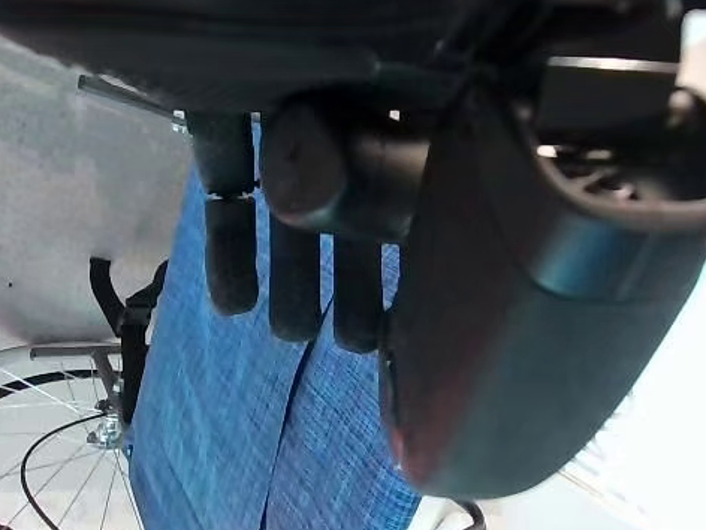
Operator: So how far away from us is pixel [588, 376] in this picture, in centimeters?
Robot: 5.2 cm
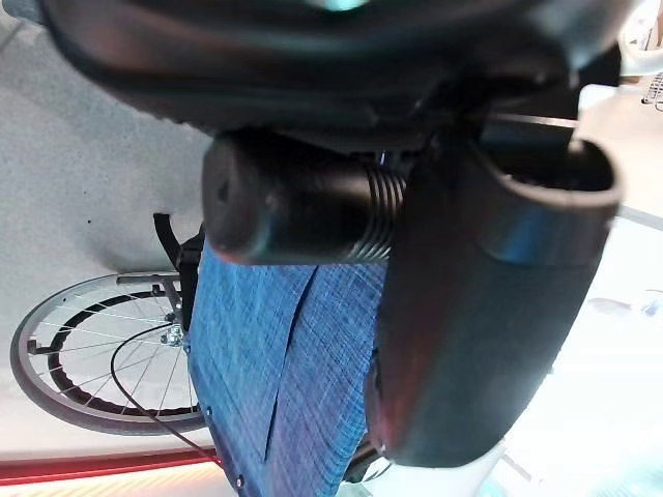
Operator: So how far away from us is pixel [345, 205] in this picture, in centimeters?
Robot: 6.8 cm
